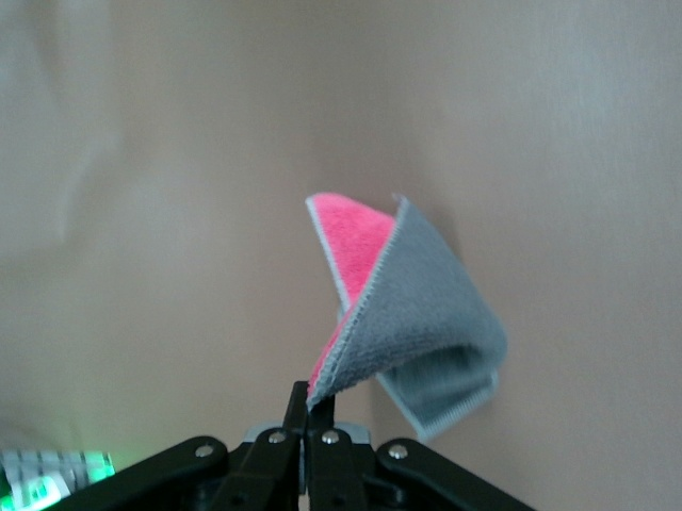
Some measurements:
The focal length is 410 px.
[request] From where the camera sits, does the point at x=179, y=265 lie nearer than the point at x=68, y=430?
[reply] yes
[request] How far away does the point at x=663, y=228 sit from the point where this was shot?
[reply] ~24.1 centimeters
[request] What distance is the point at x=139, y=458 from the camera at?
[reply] ~41.0 centimeters
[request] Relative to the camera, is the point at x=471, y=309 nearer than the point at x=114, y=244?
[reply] yes
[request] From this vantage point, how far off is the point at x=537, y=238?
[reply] ~26.8 centimeters
